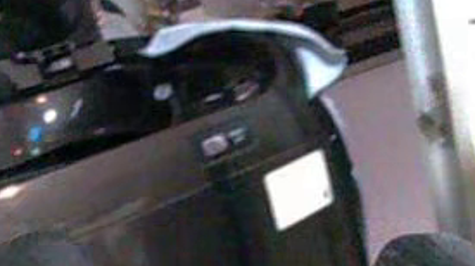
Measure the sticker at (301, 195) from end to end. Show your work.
Physical size ≈ 4.1 cm
Opposite edges: (286, 164), (312, 215)
Size in the image = √((312 - 286)² + (215 - 164)²) = 57 px
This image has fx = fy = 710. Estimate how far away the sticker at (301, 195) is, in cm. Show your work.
Distance = focal length · physical size / size in the image = 710 · 4.1 / 57 = 51.1 cm
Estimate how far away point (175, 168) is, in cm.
46.4
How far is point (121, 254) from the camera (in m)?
0.450
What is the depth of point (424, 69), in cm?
54.1
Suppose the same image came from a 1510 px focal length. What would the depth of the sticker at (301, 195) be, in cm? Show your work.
Distance = focal length · physical size / size in the image = 1510 · 4.1 / 57 = 108.6 cm
